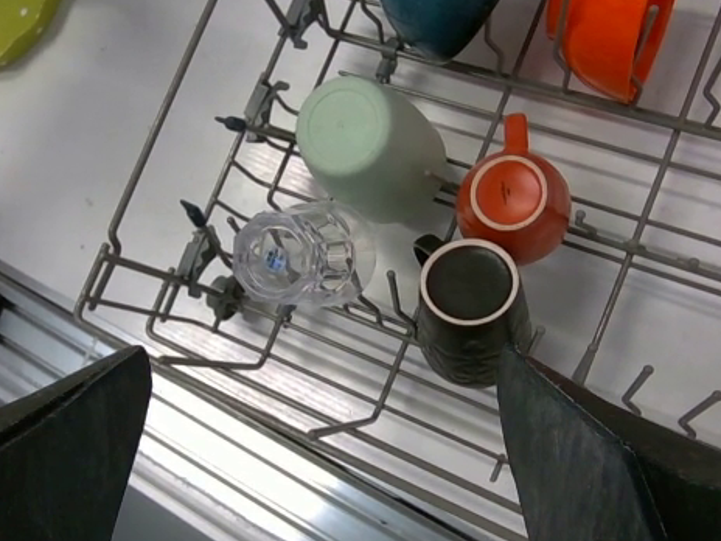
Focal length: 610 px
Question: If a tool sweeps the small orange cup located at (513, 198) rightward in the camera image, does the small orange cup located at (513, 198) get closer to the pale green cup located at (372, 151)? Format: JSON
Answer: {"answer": "no"}

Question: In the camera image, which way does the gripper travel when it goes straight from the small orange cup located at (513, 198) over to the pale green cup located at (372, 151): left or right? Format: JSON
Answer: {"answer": "left"}

